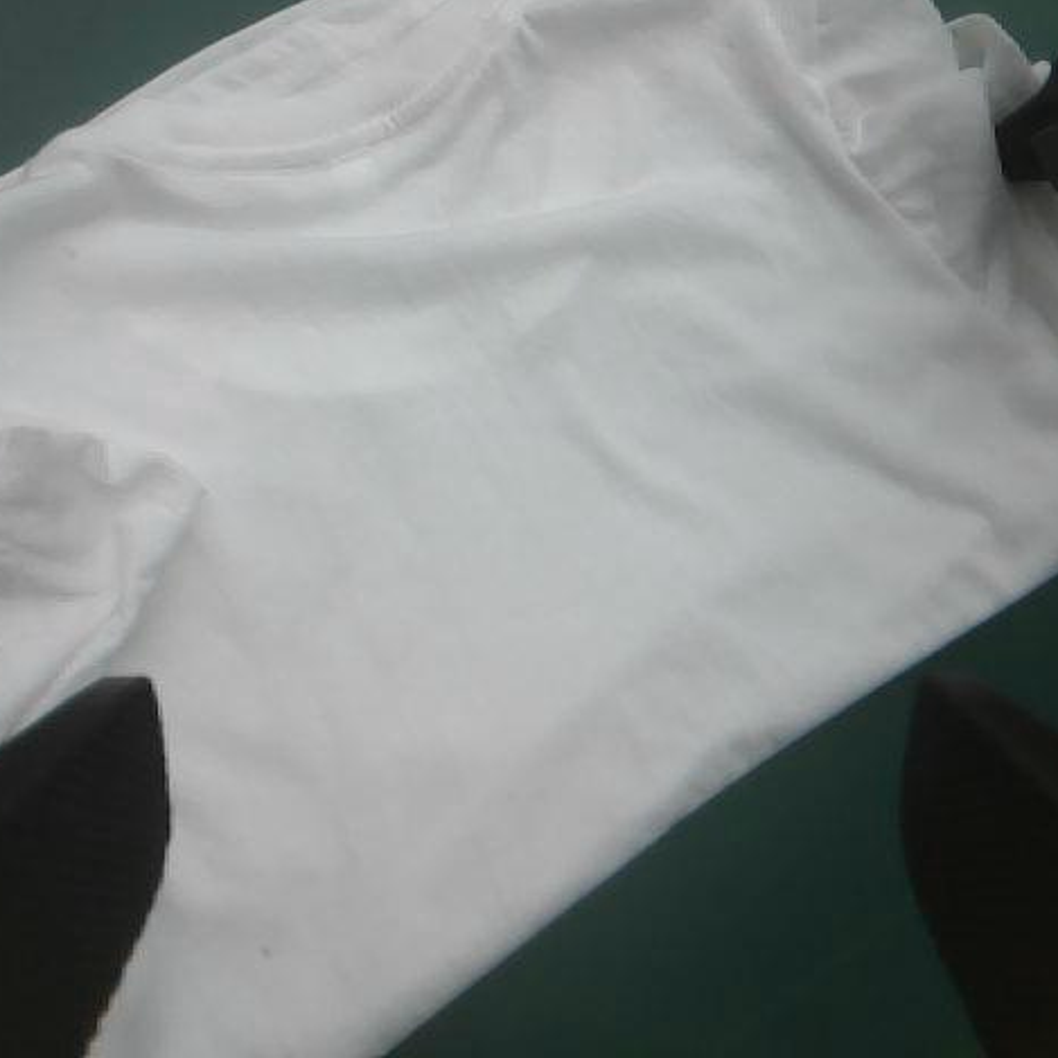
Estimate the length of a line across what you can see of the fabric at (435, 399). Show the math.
Actual size ≈ 30.0 cm
Edges: (195, 56), (711, 793)
Size in pixels = √((711 − 195)² + (793 − 56)²) = 900 px
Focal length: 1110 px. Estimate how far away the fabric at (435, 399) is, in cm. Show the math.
Distance = focal length × actual size / size in pixels = 1110 × 30.0 / 900 = 37.0 cm
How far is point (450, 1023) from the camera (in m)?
0.34
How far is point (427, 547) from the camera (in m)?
0.36
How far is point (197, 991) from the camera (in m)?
0.32
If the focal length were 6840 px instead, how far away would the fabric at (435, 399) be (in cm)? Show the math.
Distance = focal length × actual size / size in pixels = 6840 × 30.0 / 900 = 228.0 cm
